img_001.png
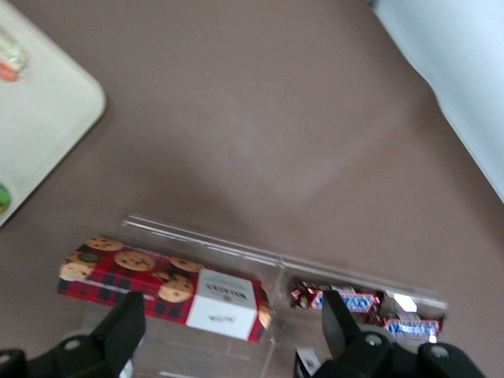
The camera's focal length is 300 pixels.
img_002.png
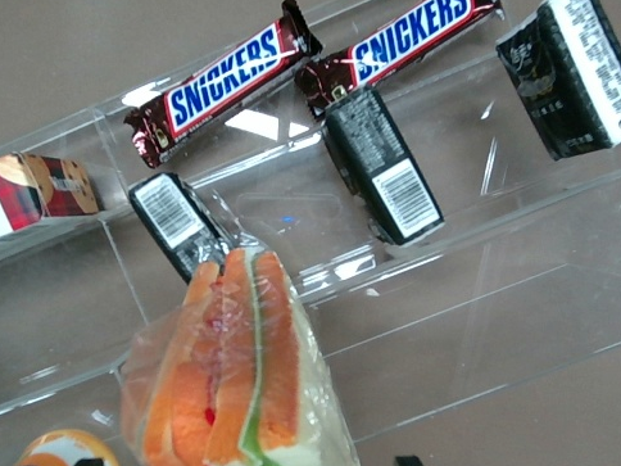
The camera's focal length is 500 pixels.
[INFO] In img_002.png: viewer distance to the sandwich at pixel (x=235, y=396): 14.4 centimeters
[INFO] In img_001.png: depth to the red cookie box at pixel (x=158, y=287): 33.4 centimeters
